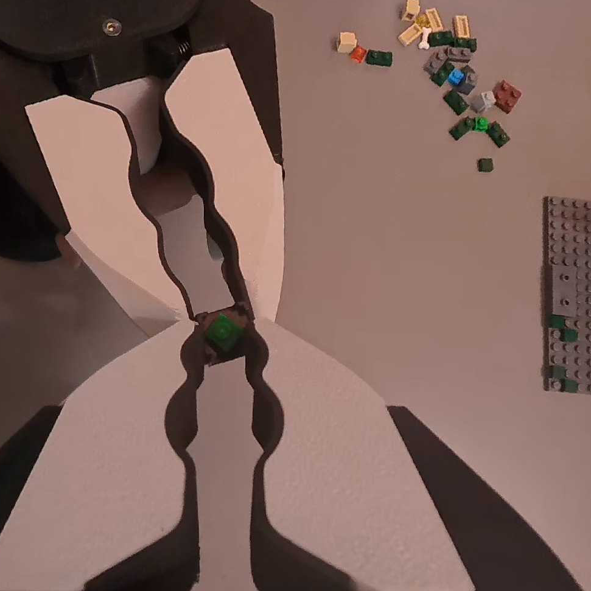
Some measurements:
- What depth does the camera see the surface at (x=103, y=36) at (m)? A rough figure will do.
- 0.15 m.
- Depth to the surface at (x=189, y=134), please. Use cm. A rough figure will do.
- 16 cm.
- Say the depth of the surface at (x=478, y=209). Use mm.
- 350 mm.
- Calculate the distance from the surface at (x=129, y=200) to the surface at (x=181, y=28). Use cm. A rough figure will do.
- 6 cm.
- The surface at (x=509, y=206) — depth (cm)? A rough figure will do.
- 36 cm.
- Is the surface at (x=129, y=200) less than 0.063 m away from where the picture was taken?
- No.
